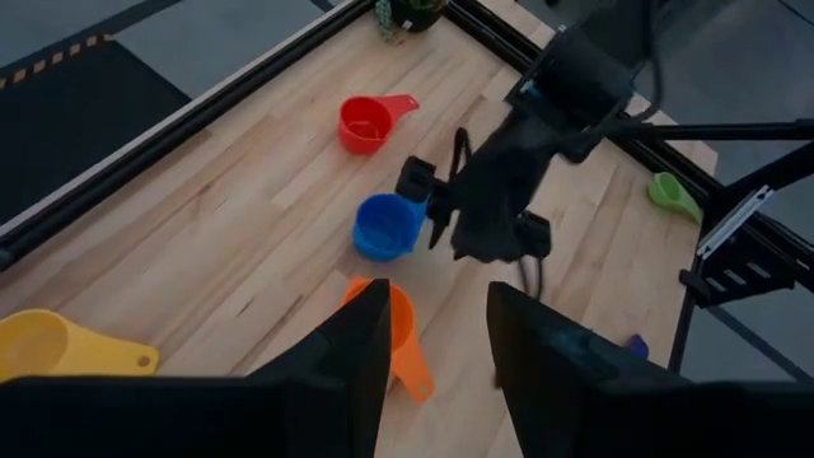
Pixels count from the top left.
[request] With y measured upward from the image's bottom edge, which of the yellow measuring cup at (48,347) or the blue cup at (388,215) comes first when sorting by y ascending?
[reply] the yellow measuring cup
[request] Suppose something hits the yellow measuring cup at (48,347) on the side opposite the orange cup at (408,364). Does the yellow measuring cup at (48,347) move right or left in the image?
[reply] right
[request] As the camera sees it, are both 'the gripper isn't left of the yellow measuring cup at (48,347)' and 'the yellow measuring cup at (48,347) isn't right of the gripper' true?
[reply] yes
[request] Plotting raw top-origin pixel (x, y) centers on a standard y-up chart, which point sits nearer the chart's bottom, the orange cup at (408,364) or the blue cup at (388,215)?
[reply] the blue cup
